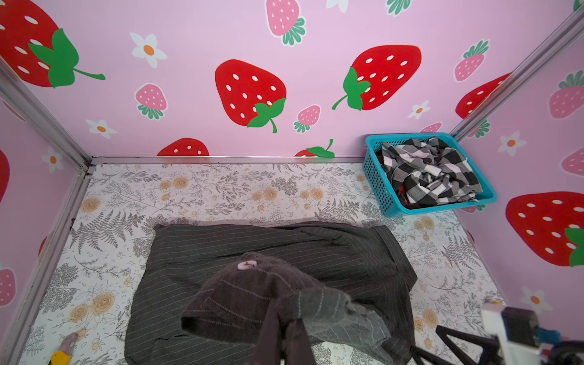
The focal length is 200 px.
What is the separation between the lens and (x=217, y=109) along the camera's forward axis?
0.52 metres

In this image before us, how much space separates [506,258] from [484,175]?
22.5 centimetres

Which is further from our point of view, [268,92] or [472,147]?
[472,147]

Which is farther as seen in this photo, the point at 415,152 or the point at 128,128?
the point at 415,152

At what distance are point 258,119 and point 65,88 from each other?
406 millimetres

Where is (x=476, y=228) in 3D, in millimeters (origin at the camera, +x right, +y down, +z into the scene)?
(609, 114, 647)

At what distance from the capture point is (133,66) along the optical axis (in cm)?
40.8

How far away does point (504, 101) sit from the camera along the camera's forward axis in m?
0.58

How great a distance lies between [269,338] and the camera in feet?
0.22

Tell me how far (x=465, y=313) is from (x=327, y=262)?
0.38 m

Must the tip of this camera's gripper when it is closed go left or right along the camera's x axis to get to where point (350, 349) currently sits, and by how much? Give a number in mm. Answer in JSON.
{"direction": "right", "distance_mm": 146}

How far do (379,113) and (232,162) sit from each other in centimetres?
46.9

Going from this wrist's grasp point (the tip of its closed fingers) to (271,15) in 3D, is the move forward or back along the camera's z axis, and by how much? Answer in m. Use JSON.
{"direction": "forward", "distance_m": 0.286}

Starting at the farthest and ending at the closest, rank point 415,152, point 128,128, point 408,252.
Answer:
point 415,152 > point 408,252 > point 128,128

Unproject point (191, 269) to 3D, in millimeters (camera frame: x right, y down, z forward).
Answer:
(-210, 168, 462)

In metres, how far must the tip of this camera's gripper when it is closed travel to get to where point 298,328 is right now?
0.02

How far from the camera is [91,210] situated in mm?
509

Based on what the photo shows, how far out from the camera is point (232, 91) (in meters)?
0.49

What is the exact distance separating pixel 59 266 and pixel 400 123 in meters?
0.95

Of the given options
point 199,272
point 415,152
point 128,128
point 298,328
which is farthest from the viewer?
point 415,152

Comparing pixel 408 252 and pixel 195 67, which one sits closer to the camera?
pixel 195 67

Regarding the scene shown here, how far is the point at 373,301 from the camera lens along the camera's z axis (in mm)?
477

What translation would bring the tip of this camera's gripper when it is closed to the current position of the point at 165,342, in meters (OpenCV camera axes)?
(-0.229, 0.223, 0.300)

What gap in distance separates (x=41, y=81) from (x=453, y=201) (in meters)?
1.00

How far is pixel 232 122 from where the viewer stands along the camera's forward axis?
0.56 m

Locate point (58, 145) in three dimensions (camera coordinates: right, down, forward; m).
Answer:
(-0.551, -0.104, 0.498)

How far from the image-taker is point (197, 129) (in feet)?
1.83
